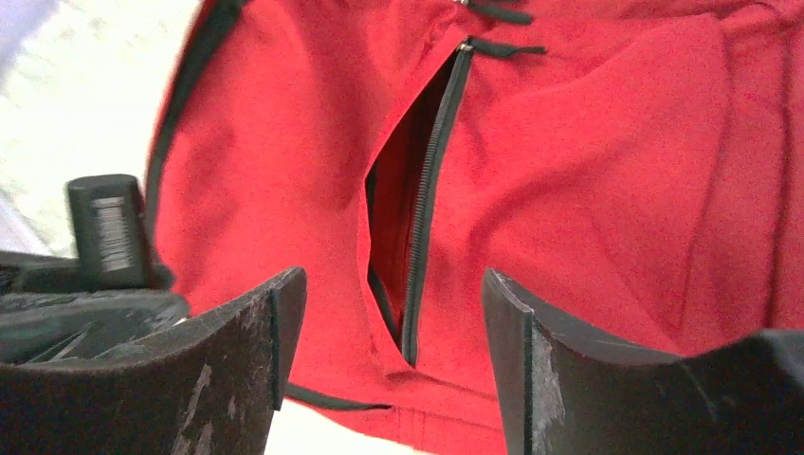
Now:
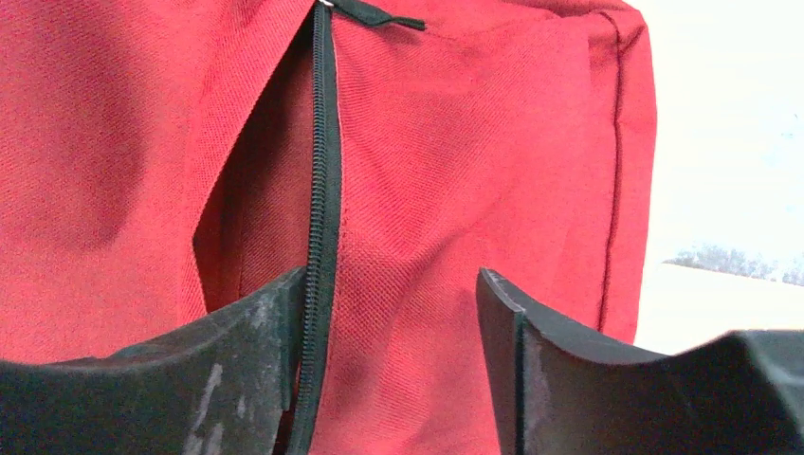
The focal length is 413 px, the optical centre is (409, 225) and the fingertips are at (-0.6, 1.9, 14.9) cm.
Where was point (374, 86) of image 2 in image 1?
[499, 99]
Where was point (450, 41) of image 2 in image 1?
[573, 55]
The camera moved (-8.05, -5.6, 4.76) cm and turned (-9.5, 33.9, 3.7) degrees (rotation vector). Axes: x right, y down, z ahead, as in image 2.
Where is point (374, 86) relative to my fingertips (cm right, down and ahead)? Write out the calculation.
Match in image 1: (499, 99)
Lens distortion: small
Without the rotation = (499, 99) rotated by (9.5, -33.9, -3.7) degrees = (230, 10)
Parallax in x = 230 - 374 = -144 px
Pixels from centre = 230 - 409 = -179 px
Depth = (focal length × move right - pixels from centre × move ahead) / parallax = (413 × (-8.05) - (-179) × 4.76) / (-144) = (-3324.65 - (-852.04)) / (-144) = -2472.61 / (-144) = 17.2 cm
Right of the camera = (x - centre x) × depth / focal length = (374 - 409) × 17.2 / 413 = -1.5 cm
Down from the camera = (y - centre y) × depth / focal length = (86 - 225) × 17.2 / 413 = -5.8 cm
Offset = (right, down, depth) - fingertips = (-1.5, -5.8, 17.2) - (-0.6, 1.9, 14.9) = (-0.9, -7.7, 2.3) cm
Between the fingers? no
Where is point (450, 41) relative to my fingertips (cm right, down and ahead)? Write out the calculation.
Match in image 1: (573, 55)
Lens distortion: small
Without the rotation = (573, 55) rotated by (9.5, -33.9, -3.7) degrees = (308, -26)
Parallax in x = 308 - 450 = -142 px
Pixels from centre = 308 - 409 = -101 px
Depth = (focal length × move right - pixels from centre × move ahead) / parallax = (413 × (-8.05) - (-101) × 4.76) / (-142) = (-3324.65 - (-480.76)) / (-142) = -2843.89 / (-142) = 20.0 cm
Right of the camera = (x - centre x) × depth / focal length = (450 - 409) × 20.0 / 413 = 2.0 cm
Down from the camera = (y - centre y) × depth / focal length = (41 - 225) × 20.0 / 413 = -8.9 cm
Offset = (right, down, depth) - fingertips = (2.0, -8.9, 20.0) - (-0.6, 1.9, 14.9) = (2.6, -10.8, 5.1) cm
Between the fingers? no
